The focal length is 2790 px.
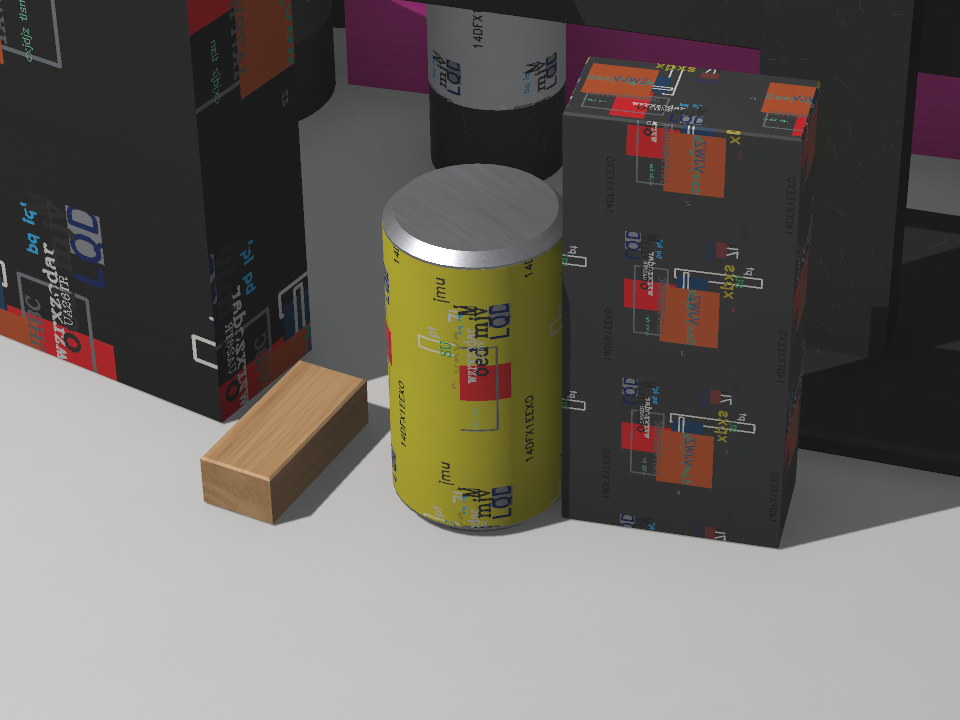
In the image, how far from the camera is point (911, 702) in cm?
94.3

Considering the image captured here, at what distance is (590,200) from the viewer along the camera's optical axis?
3.104ft

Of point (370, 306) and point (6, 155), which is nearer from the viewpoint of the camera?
point (6, 155)

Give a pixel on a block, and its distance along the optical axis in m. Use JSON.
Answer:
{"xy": [284, 441], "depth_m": 1.033}

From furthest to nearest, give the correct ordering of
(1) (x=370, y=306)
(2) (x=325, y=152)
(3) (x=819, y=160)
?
(2) (x=325, y=152)
(1) (x=370, y=306)
(3) (x=819, y=160)

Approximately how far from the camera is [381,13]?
4.167 ft

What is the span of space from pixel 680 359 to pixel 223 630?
0.186 m

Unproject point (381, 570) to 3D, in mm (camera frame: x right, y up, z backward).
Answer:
(-35, -76, -1005)

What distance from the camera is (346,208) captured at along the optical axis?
3.961 ft

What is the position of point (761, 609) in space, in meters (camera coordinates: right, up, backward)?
(0.099, -0.088, -0.984)

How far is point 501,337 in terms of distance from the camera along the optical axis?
38.16 inches

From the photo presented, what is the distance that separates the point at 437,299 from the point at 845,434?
0.183m

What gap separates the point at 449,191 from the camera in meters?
0.984

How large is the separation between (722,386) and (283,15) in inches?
8.43

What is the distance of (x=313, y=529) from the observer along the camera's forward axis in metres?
1.025

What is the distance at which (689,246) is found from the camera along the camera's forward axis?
3.106 ft

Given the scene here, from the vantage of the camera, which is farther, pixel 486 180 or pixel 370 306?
pixel 370 306

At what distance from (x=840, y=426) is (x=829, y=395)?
0.066 ft
